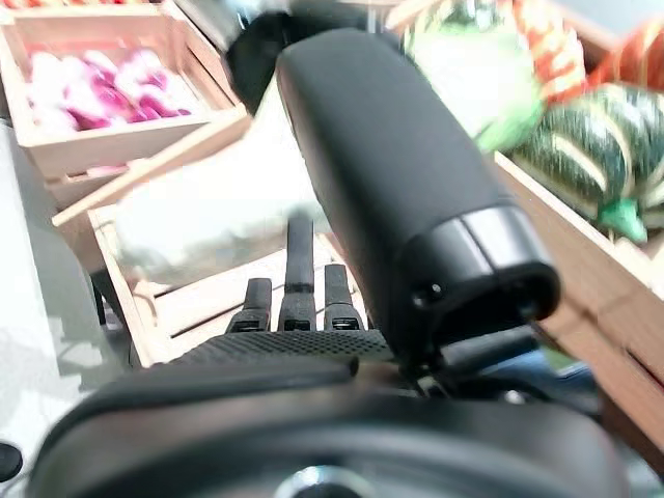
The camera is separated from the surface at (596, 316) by 9 in.
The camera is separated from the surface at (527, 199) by 10 in.
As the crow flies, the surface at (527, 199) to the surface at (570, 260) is 2 in.
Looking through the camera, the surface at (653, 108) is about 10 in away.
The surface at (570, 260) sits 9 in from the camera.
